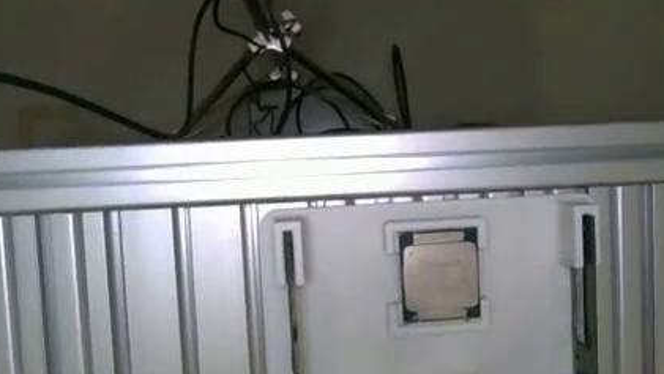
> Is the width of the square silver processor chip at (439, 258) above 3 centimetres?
Yes
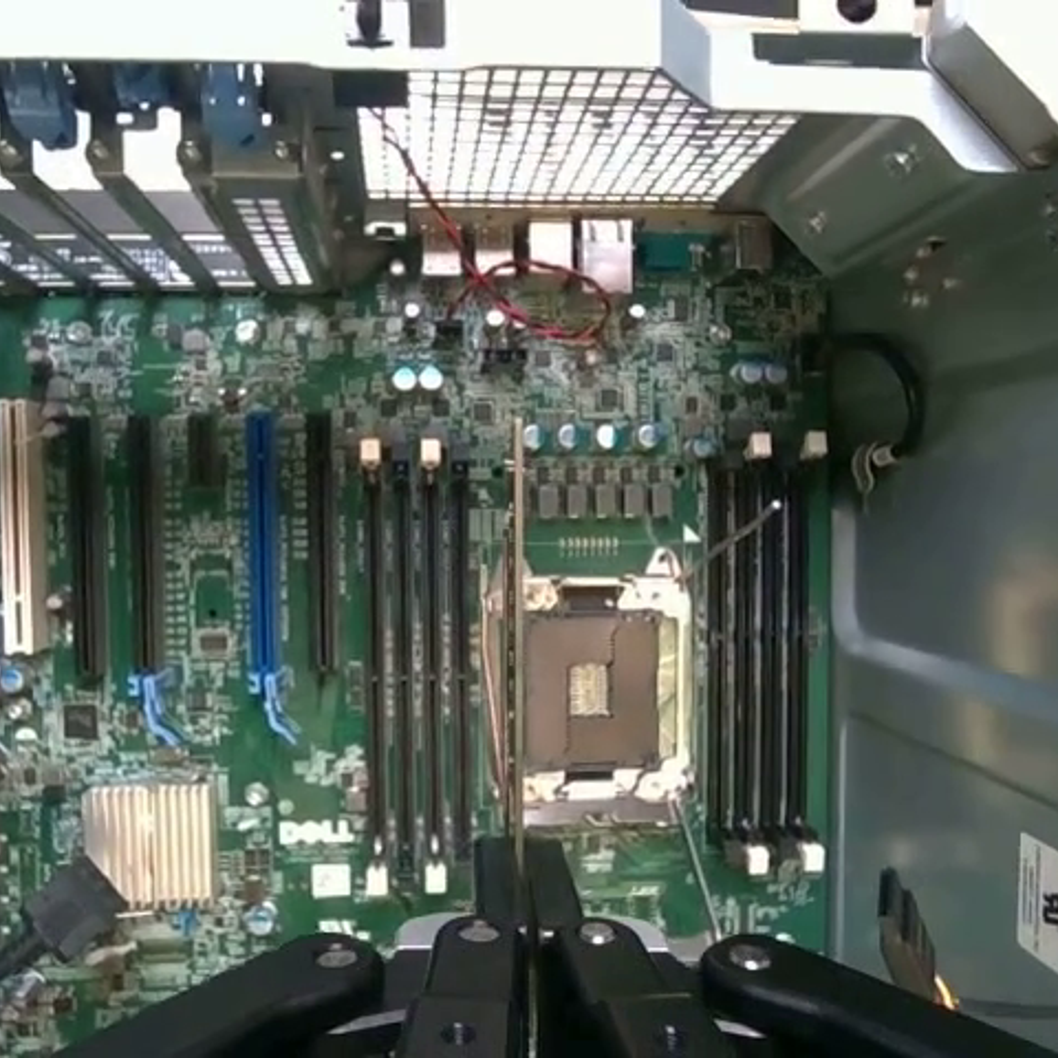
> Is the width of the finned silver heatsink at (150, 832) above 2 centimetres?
Yes
